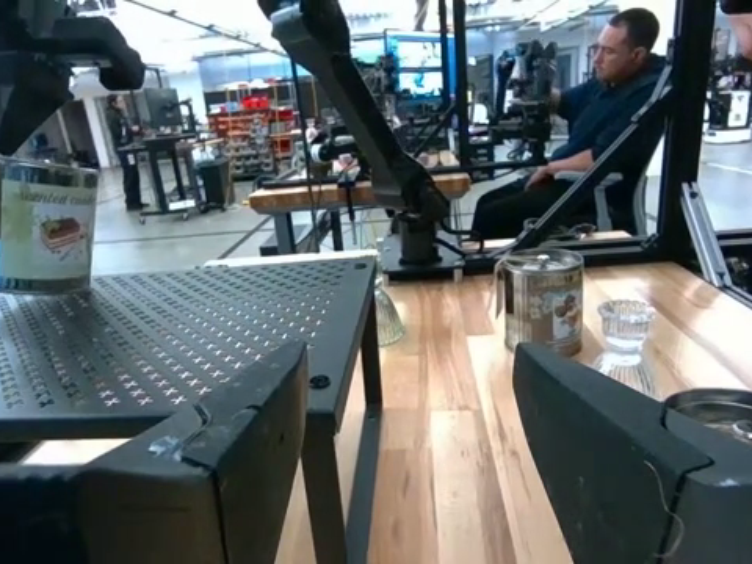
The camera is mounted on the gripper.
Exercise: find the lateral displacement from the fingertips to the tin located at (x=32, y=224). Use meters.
Around 0.249 m to the left.
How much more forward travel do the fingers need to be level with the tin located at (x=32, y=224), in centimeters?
Approx. 24.9 cm.
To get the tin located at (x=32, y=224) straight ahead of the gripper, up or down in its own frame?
Move the gripper down.
